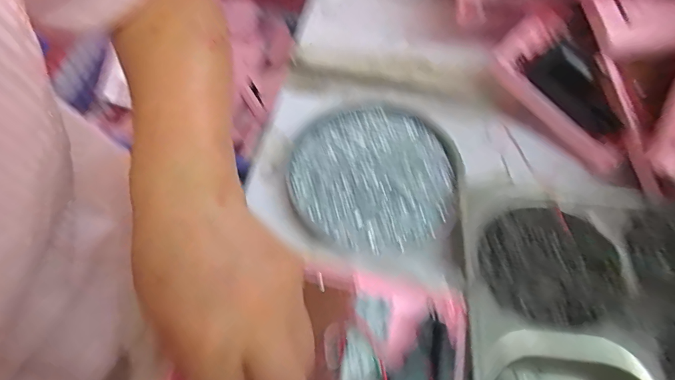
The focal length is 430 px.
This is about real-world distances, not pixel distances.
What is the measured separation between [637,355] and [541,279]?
0.066 metres

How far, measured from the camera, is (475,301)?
273mm

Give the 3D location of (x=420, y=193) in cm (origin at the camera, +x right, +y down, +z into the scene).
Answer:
(6.4, 0.2, 33.3)

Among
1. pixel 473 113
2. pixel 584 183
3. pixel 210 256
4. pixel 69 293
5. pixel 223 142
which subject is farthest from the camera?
pixel 473 113

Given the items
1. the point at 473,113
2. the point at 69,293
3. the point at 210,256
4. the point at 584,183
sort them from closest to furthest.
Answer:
the point at 210,256
the point at 69,293
the point at 584,183
the point at 473,113

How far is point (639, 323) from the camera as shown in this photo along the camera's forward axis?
0.877 feet

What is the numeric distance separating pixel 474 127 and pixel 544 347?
190mm

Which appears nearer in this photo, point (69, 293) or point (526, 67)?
point (69, 293)

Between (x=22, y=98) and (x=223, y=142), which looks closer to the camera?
(x=22, y=98)

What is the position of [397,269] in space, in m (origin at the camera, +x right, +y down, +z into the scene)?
(0.040, 0.054, 0.294)

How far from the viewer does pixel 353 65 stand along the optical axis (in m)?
0.418

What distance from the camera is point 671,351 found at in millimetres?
259

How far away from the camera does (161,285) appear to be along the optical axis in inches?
7.80

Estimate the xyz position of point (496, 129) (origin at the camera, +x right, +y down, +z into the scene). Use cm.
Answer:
(14.1, -5.4, 38.4)

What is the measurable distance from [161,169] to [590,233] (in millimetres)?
284

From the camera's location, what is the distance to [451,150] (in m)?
0.355

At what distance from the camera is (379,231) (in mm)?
317

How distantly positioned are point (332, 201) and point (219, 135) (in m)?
0.106

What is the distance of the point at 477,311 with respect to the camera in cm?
27.0

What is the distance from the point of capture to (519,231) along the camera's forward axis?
0.305m

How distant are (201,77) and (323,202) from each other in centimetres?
12.4

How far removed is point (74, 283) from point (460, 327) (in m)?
0.255
